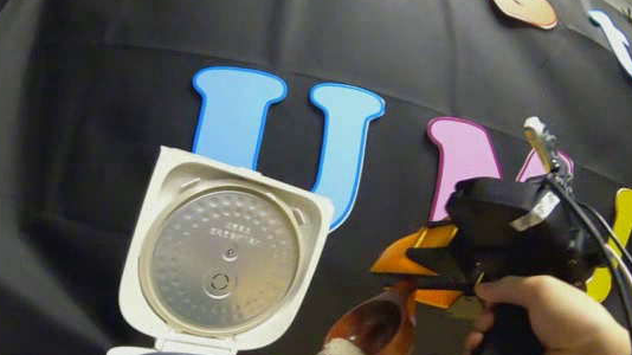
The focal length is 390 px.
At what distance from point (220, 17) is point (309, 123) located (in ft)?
0.99

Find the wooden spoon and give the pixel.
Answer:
[371, 336]

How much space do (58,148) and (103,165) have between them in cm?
10.6

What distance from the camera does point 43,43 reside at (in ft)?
1.97

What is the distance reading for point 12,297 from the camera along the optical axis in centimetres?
49.0

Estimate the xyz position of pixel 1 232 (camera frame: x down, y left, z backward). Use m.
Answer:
(0.113, 0.559, -0.503)

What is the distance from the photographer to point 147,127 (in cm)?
59.3

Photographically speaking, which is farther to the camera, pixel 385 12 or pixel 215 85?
pixel 385 12

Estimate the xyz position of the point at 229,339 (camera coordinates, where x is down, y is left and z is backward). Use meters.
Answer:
(0.234, 0.098, -0.434)

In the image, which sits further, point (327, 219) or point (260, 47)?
point (260, 47)

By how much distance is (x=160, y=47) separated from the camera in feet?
2.05

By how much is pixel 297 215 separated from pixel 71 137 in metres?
0.45

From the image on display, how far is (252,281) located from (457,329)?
0.44m

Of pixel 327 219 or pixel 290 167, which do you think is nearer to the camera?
pixel 327 219

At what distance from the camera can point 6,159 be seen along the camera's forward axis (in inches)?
20.84

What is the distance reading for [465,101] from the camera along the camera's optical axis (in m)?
0.67

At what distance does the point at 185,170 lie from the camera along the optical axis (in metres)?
0.40

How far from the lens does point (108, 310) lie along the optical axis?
1.863ft
